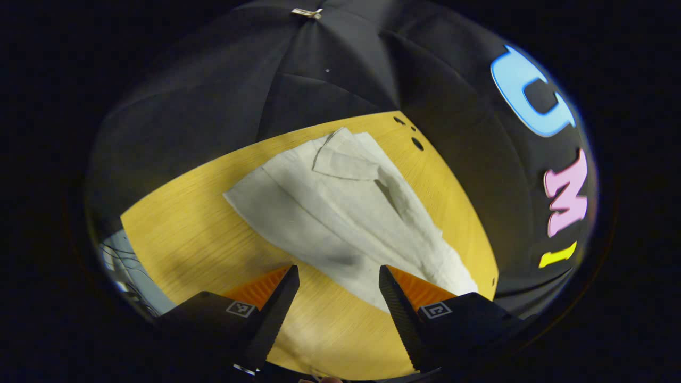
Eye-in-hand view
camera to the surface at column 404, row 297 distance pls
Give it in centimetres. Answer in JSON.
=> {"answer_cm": 8.0}
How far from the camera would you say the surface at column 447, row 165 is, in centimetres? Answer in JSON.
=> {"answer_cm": 56.2}
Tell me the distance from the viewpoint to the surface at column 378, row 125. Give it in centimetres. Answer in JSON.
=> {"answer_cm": 37.6}
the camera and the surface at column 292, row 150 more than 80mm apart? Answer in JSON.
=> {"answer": true}
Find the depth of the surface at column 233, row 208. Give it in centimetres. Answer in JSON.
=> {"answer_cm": 13.0}
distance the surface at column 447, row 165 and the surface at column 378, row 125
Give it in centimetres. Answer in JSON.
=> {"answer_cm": 37.9}
